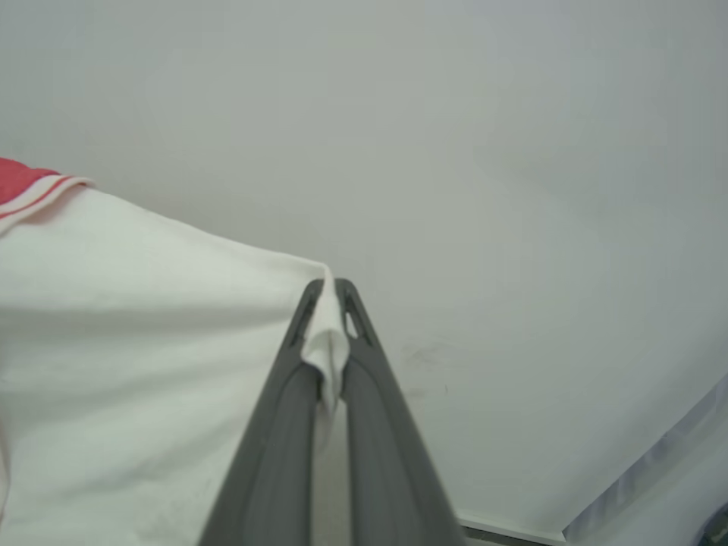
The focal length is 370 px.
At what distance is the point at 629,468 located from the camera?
79.7 cm

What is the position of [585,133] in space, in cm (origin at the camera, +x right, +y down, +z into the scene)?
(31.4, -19.9, 55.0)

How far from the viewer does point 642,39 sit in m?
0.50

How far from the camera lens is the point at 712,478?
654mm

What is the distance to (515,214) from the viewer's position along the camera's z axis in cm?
59.6

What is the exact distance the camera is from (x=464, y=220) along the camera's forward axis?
59.4 cm

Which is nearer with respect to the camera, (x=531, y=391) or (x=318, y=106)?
(x=318, y=106)

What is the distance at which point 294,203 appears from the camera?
55.6 centimetres

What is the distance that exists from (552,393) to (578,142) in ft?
1.57

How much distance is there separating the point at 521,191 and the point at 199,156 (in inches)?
19.04

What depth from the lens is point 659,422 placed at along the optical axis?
2.708 feet

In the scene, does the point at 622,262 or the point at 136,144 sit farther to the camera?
the point at 622,262

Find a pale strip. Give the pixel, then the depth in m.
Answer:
(676, 448), 0.691 m

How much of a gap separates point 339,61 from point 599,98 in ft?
1.19

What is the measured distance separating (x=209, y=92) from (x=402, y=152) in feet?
0.93

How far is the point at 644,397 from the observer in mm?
788

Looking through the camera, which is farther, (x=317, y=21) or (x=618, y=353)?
(x=618, y=353)

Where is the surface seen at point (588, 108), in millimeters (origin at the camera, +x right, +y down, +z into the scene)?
(311, -229, 535)
